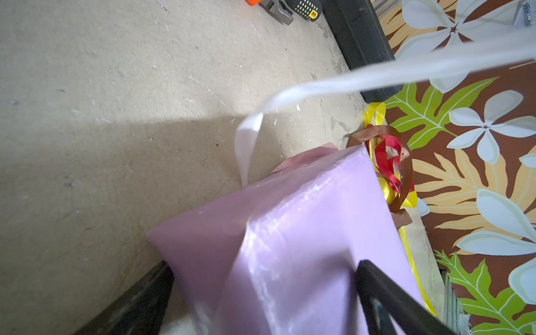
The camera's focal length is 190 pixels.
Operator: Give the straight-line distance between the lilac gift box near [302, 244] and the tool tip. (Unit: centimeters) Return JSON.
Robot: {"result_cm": 3.4}
